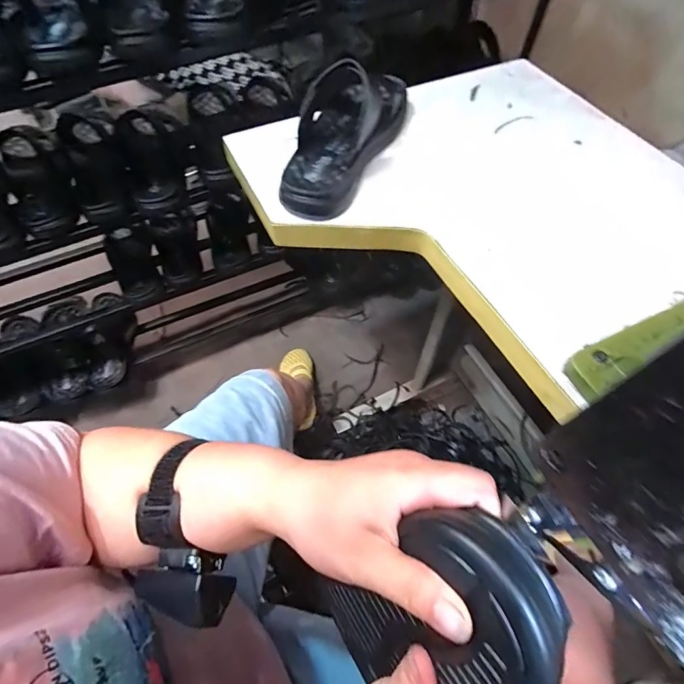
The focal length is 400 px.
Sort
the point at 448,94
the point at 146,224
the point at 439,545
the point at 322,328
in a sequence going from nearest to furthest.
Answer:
the point at 439,545 < the point at 448,94 < the point at 146,224 < the point at 322,328

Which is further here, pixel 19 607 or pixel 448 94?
pixel 448 94

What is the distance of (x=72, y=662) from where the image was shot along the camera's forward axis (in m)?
0.21

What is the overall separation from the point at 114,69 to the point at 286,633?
752 mm

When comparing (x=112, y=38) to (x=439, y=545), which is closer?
(x=439, y=545)

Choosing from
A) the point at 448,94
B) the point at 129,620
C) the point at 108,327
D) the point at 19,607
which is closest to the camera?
the point at 19,607

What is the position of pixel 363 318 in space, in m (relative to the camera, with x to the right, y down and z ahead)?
(0.069, -0.073, 1.256)

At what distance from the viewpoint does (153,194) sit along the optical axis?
69.7 centimetres

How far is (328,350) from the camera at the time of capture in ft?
4.01

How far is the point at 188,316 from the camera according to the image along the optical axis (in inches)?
46.30

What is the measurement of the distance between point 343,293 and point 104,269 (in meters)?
0.63

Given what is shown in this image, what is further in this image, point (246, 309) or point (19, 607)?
point (246, 309)

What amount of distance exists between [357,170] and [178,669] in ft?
1.75

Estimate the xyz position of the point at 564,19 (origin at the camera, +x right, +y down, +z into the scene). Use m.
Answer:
(0.414, -0.599, 0.742)

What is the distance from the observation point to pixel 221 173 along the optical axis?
706mm

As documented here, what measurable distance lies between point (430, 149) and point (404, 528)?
0.54 meters

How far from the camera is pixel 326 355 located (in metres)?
1.21

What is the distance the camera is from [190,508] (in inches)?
9.96

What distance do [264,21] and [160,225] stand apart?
537mm

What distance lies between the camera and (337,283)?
1.16 metres

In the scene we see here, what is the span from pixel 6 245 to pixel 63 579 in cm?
63.3

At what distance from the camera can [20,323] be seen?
1040 millimetres

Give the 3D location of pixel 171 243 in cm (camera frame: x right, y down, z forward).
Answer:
(-41.2, -23.7, 96.1)
